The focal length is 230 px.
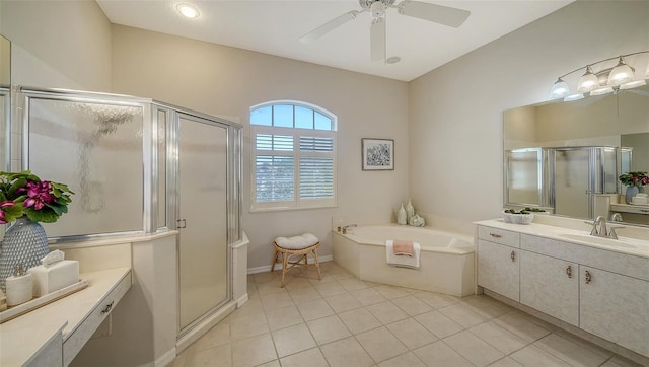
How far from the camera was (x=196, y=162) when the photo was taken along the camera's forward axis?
2.00m

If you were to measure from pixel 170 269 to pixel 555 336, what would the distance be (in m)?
3.12

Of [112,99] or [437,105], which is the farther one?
[437,105]

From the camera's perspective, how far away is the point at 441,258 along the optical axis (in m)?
2.56

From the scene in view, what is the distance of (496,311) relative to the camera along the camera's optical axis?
2232 mm

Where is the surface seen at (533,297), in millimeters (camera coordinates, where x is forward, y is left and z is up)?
(2059, -1899, -1035)

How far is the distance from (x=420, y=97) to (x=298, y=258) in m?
3.32

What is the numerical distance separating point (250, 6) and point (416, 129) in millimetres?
3006

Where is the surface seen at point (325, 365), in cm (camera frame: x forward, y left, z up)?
(160, 0, -129)

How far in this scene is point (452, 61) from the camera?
331 centimetres

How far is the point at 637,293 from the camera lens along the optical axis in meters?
1.53

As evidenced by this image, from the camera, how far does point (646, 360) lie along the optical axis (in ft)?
5.06

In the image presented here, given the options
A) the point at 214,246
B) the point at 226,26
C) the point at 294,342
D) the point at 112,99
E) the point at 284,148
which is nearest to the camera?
the point at 112,99

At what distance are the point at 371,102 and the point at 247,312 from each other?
344 centimetres

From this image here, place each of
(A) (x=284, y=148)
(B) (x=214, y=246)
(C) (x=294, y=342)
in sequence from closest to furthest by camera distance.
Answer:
(C) (x=294, y=342), (B) (x=214, y=246), (A) (x=284, y=148)

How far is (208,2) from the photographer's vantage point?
86.6 inches

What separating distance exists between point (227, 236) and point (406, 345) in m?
1.86

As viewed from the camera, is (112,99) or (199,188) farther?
(199,188)

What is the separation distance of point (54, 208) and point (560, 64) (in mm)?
4107

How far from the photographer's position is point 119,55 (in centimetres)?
257

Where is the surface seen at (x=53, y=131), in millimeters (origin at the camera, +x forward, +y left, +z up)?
(1440, 1721, 331)

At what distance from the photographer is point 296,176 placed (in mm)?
3400

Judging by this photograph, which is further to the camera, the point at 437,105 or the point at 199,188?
the point at 437,105
